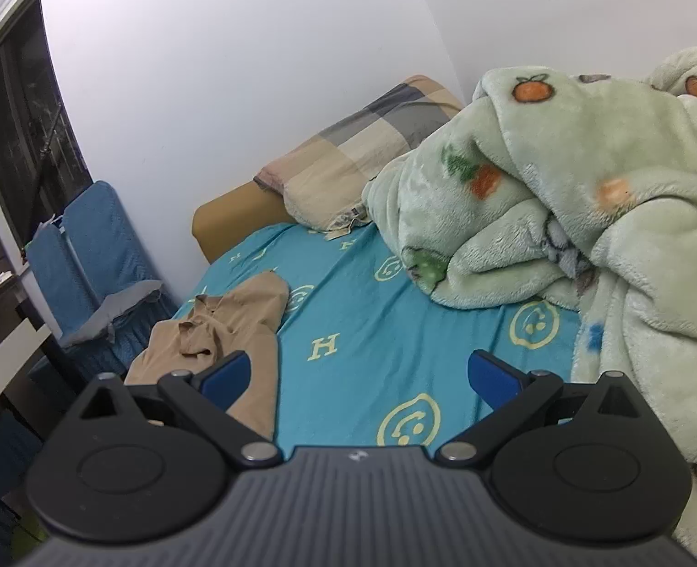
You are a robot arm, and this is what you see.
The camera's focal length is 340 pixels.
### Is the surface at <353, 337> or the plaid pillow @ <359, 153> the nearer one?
The surface at <353, 337>

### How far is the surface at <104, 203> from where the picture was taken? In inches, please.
Approximately 45.9in

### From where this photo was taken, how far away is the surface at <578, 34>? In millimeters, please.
Approximately 403mm

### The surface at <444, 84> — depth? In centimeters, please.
Approximately 107.4cm

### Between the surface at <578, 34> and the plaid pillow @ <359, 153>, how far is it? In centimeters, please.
Approximately 67.0cm

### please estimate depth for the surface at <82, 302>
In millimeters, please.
Approximately 1296mm

